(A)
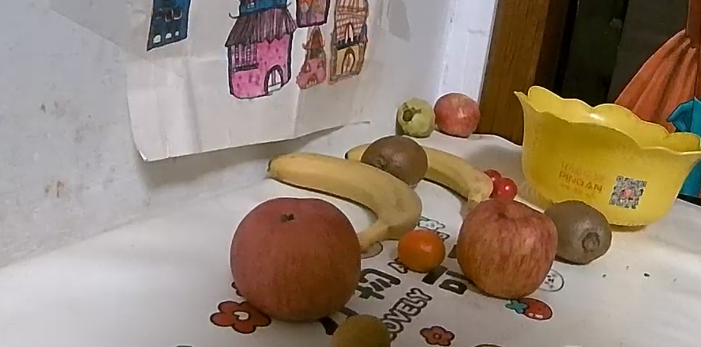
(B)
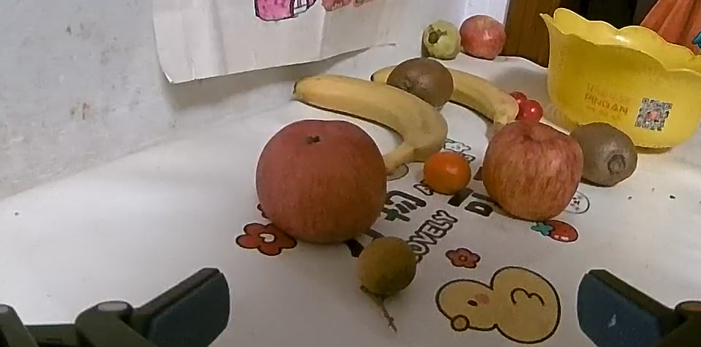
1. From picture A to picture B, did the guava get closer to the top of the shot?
Yes
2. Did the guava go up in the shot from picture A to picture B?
Yes
